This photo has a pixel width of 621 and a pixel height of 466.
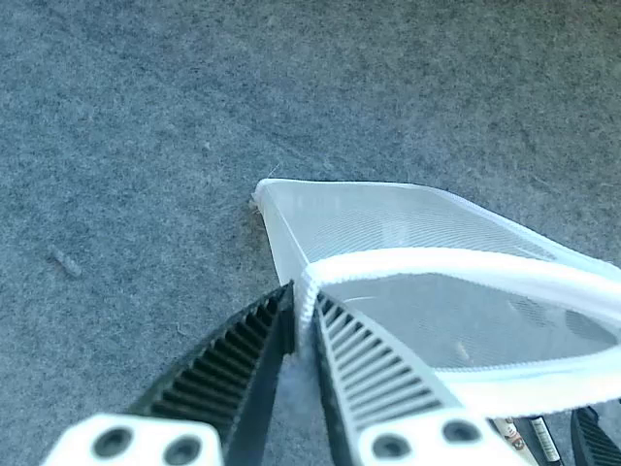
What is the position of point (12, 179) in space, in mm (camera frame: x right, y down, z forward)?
(-213, -39, 312)

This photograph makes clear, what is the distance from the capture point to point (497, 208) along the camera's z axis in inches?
13.02

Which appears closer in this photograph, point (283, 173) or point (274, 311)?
point (274, 311)

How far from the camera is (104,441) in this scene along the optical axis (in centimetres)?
7.1

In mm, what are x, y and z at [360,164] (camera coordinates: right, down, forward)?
(36, -53, 330)

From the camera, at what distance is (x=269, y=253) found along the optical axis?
31.5cm

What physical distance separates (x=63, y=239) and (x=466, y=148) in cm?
30.1

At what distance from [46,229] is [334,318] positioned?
26.9cm

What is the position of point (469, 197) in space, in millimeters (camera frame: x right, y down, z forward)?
(118, -28, 330)

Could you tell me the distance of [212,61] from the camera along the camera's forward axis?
13.37 inches

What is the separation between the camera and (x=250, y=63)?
0.341 metres

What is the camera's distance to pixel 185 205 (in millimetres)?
317

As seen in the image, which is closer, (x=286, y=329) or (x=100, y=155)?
(x=286, y=329)

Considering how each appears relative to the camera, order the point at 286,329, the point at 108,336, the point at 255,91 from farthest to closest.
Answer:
1. the point at 255,91
2. the point at 108,336
3. the point at 286,329

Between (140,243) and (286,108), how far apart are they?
147 millimetres

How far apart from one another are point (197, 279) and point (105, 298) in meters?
0.062

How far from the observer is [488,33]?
1.176 feet

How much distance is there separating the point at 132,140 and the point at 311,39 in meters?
0.159

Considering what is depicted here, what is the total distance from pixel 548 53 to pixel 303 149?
0.218 metres

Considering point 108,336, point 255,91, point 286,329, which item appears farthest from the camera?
point 255,91

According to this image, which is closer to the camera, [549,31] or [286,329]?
[286,329]

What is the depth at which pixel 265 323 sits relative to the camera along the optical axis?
117mm

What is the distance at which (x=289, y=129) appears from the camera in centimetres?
33.2
